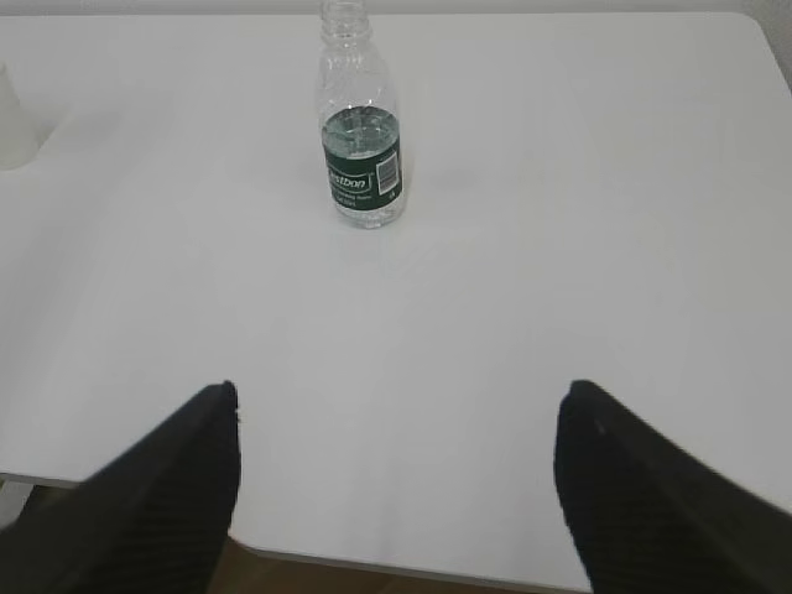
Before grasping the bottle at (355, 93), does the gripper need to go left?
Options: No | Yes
Yes
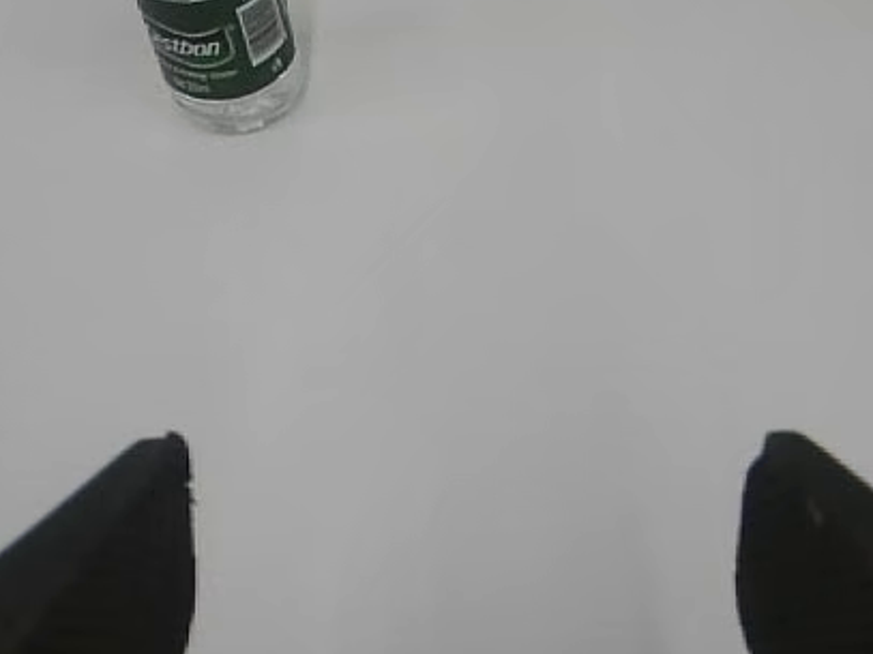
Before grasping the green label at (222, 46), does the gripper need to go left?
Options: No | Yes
Yes
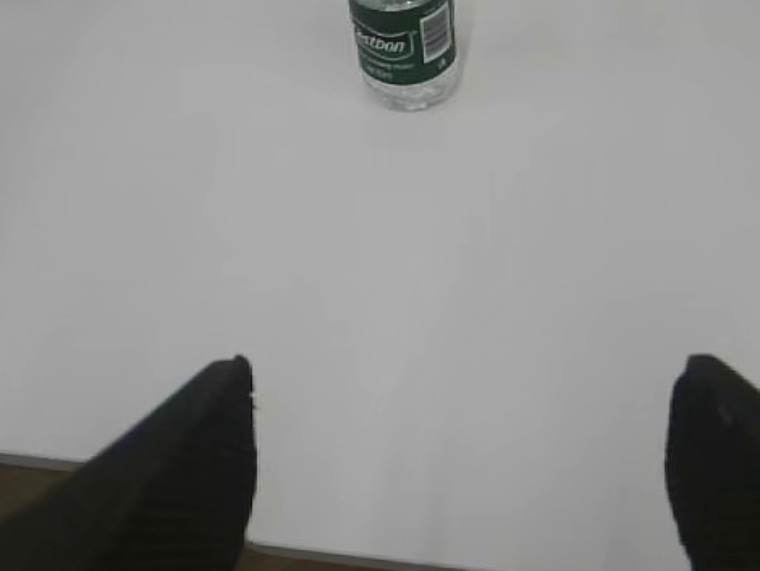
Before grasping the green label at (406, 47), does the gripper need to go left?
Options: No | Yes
Yes
